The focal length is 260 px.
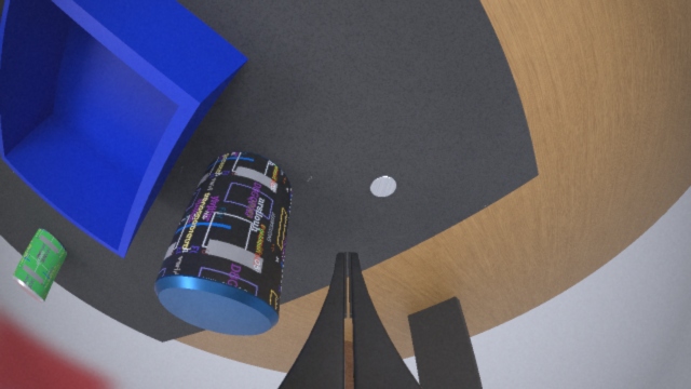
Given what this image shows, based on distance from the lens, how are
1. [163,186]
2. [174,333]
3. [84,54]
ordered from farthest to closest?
[174,333] > [163,186] > [84,54]

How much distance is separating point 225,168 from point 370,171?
0.107m

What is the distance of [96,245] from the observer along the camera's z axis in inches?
10.07

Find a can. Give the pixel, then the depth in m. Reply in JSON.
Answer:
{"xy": [230, 247], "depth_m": 0.120}

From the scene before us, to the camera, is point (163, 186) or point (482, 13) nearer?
point (482, 13)

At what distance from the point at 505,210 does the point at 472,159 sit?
1.556 meters

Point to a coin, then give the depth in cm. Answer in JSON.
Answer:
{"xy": [383, 186], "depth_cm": 20.9}

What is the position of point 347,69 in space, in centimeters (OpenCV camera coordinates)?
(0.1, -7.6, 14.7)

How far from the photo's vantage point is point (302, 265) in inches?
11.13

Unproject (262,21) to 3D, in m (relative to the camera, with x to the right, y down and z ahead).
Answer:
(-0.047, -0.099, 0.123)

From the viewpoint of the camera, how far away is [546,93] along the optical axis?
927 millimetres

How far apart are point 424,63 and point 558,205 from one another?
2.017 metres

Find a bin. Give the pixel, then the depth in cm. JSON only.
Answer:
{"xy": [105, 103], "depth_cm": 13.4}

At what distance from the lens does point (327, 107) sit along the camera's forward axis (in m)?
0.164

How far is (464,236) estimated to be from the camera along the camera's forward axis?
1591 mm

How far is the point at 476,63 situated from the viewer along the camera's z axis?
0.472ft

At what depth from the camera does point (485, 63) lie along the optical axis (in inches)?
5.65

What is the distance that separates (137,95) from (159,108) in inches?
0.84

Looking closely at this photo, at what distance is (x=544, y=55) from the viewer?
0.805m

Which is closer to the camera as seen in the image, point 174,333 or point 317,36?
point 317,36
